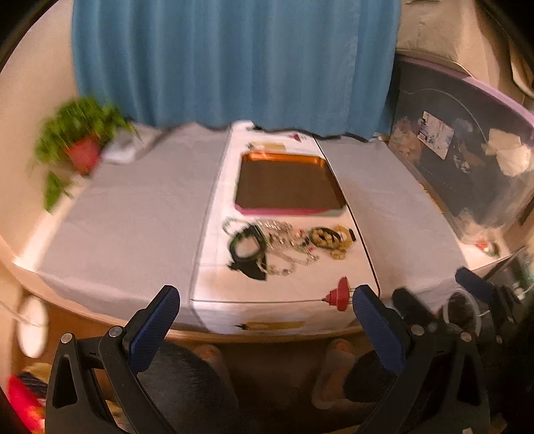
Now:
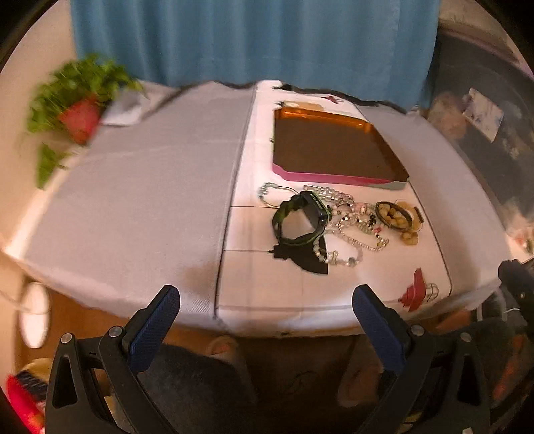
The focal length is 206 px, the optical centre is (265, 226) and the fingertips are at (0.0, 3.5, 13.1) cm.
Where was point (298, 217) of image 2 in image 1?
[249, 241]
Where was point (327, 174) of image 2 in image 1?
[276, 208]
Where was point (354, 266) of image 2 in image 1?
[286, 275]
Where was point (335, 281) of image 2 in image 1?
[272, 285]
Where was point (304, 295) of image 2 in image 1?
[249, 294]
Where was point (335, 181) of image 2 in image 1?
[281, 213]
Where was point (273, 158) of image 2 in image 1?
[236, 197]
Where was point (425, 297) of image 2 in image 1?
[349, 298]
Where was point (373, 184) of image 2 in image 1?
[312, 214]
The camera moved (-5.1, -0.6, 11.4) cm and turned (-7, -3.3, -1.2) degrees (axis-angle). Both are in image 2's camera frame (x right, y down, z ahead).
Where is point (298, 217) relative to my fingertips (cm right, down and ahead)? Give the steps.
Same point in image 1: (249, 241)
Lens distortion: small
With the camera's turn undone = (249, 241) rotated by (7, 3.3, 1.2) degrees = (261, 216)
Disparity in x = 261 - 298 = -37 px
Pixels from centre = 261 - 265 = -4 px
Depth = (focal length × move right - pixels from centre × move ahead) / disparity = (206 × (-5.1) - (-4) × 11.4) / (-37) = (-1050.6 - (-45.6)) / (-37) = -1005 / (-37) = 27.2 cm
Right of the camera = (x - centre x) × depth / focal length = (298 - 265) × 27.2 / 206 = 4.4 cm
Down from the camera = (y - centre y) × depth / focal length = (217 - 226) × 27.2 / 206 = -1.2 cm
Offset = (right, down, depth) - fingertips = (4.4, -1.2, 27.2) - (0.0, 3.5, 13.1) = (4.4, -4.7, 14.1) cm
Would closing now pinch that exact spot? no
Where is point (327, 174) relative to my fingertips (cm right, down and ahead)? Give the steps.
Same point in image 1: (276, 208)
Lens distortion: too large to triangulate
Depth by eye ≈ 28.9 cm
Right of the camera ≈ 9.2 cm
Down from the camera ≈ -7.7 cm
Offset = (right, down, depth) - fingertips = (9.2, -7.7, 28.9) - (0.0, 3.5, 13.1) = (9.2, -11.2, 15.8) cm
Would closing now pinch that exact spot? no
